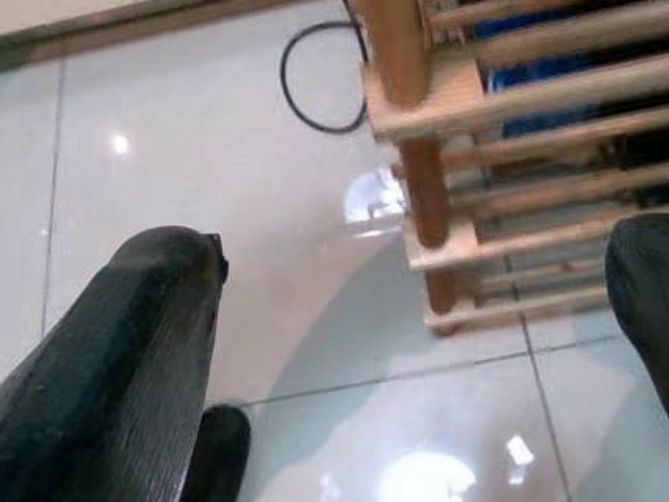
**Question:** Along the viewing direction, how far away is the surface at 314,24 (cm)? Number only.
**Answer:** 87.3

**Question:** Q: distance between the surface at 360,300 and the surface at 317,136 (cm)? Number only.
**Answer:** 22.2

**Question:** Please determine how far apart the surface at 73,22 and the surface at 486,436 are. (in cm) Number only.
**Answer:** 83.8

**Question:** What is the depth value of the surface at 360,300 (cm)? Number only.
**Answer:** 74.5

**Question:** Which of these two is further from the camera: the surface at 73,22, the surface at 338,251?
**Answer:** surface at 73,22

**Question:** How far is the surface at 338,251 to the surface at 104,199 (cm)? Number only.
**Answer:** 32.7

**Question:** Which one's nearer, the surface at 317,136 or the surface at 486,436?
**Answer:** surface at 486,436

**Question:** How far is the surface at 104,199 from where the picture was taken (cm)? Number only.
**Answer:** 85.3

